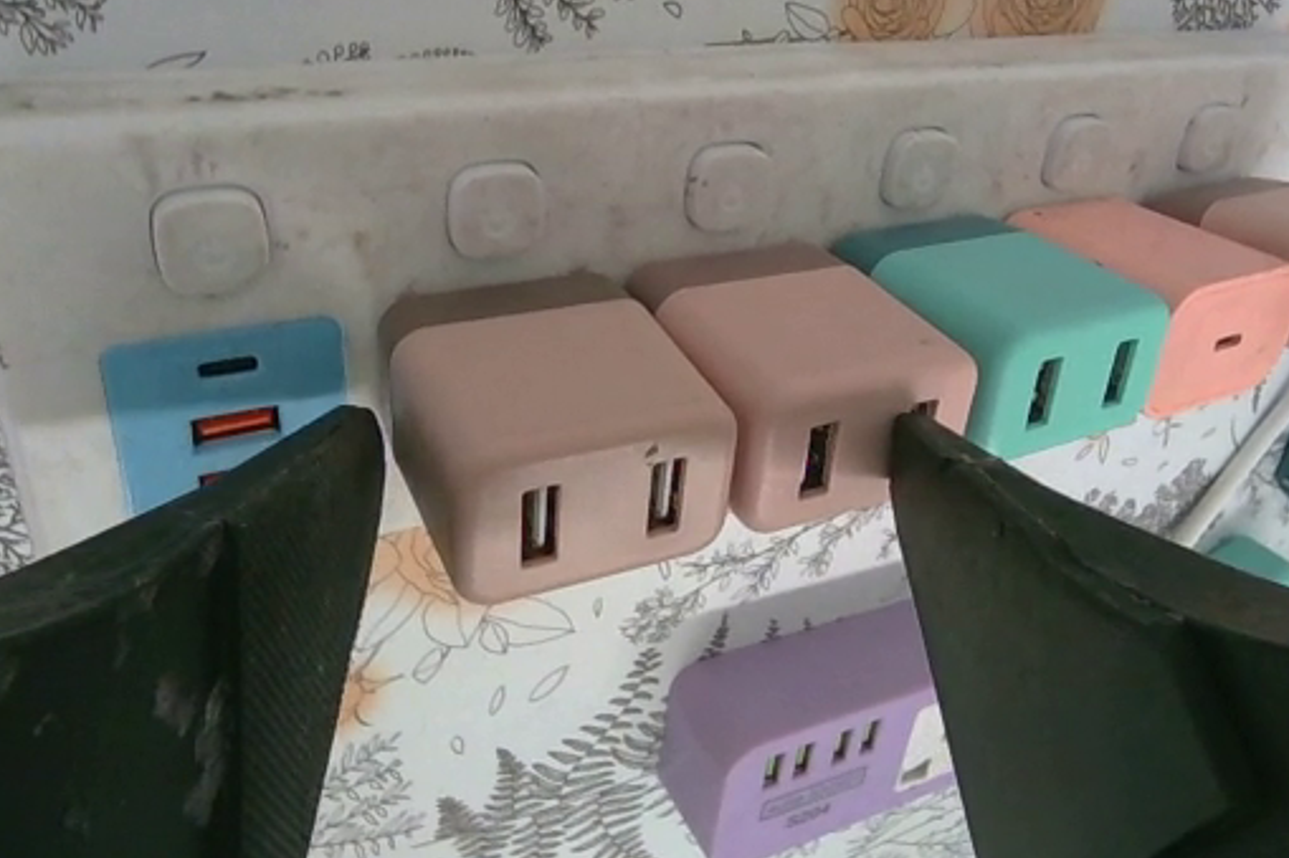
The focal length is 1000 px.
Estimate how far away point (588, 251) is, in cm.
16.3
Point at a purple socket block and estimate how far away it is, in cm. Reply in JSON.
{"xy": [798, 735], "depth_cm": 25.3}
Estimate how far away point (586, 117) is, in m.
0.15
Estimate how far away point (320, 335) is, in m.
0.15
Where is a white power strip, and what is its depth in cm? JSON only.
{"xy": [659, 178], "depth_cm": 16.3}
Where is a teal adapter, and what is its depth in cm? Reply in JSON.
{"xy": [1034, 342], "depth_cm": 15.4}
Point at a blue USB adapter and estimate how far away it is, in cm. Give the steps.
Pixel: (224, 406)
Edges: (113, 431), (345, 389)
Size in the image = √((345 - 113)² + (431 - 389)²) = 236 px
Physical size ≈ 3.3 cm
Distance = focal length · physical size / size in the image = 1000 · 3.3 / 236 = 14.0 cm
